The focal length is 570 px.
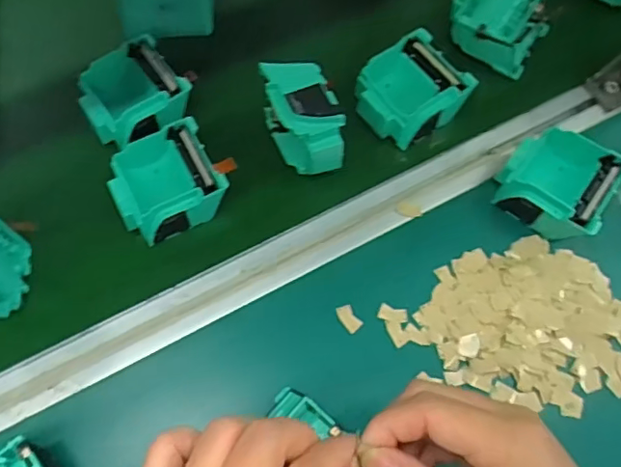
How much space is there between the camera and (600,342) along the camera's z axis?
1.344ft

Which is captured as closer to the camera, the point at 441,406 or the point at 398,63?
the point at 441,406

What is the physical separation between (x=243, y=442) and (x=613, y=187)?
334 mm

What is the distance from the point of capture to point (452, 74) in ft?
1.542

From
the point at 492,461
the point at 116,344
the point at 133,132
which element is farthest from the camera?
the point at 133,132

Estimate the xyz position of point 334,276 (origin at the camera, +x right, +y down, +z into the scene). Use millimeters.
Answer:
(18, 32, 428)

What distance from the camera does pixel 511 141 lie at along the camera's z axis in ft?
1.561

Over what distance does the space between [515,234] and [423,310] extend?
9.6 centimetres

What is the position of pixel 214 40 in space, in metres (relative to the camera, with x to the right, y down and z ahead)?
(-0.088, -0.177, 0.519)

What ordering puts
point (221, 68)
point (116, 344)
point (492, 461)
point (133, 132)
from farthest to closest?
point (221, 68), point (133, 132), point (116, 344), point (492, 461)

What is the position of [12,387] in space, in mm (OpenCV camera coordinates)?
(-209, 108, 396)

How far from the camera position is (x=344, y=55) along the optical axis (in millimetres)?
502

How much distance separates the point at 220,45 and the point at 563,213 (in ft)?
1.071

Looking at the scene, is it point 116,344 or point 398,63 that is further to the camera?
point 398,63

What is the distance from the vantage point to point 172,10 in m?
0.491

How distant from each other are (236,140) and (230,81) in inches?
2.37

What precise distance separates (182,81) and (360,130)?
0.499 feet

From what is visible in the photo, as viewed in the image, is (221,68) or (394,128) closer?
(394,128)

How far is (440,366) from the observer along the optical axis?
0.406 metres

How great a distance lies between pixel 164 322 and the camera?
16.69 inches

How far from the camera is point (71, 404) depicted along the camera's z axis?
399 mm

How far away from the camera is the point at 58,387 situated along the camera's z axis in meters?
0.400

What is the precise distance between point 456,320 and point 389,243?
76 millimetres
